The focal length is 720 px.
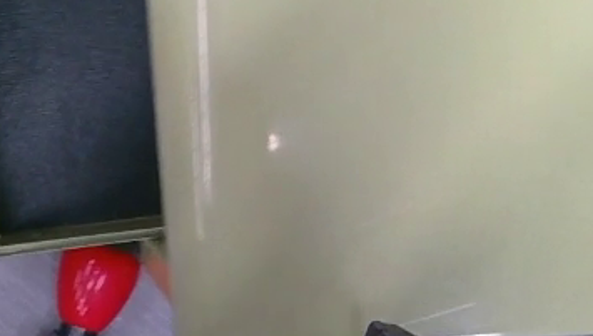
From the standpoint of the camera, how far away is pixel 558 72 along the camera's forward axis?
0.544 feet

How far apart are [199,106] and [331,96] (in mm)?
28

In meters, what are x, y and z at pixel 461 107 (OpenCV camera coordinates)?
(0.034, -0.012, 0.163)

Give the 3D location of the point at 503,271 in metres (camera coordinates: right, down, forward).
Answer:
(0.044, 0.023, 0.165)

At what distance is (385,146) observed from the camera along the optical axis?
0.161 metres

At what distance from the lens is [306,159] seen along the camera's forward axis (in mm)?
159

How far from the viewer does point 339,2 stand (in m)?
0.159

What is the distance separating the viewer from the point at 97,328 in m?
0.297

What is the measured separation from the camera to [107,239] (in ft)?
0.898

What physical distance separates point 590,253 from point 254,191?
2.91 inches

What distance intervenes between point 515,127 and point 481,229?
2.2cm

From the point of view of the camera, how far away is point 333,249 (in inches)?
6.29

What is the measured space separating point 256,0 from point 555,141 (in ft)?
0.230

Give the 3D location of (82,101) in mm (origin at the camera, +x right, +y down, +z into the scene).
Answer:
(-92, -29, 305)

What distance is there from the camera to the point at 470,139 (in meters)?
0.163

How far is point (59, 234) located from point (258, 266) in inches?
5.88

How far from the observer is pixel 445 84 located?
16.2 centimetres

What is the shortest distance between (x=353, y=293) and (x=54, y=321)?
8.03 inches
